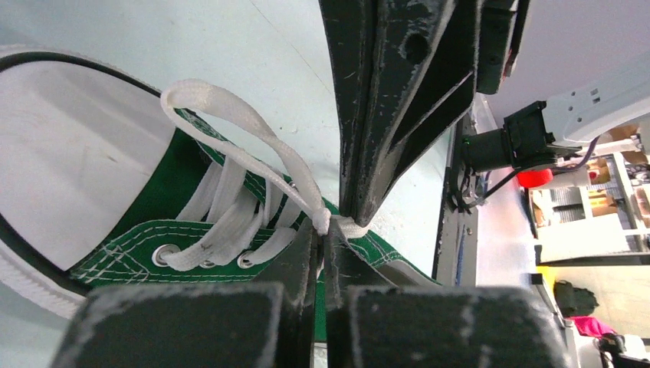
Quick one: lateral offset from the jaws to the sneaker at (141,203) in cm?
6.3 cm to the left.

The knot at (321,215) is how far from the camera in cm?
Maybe 12.7 cm.

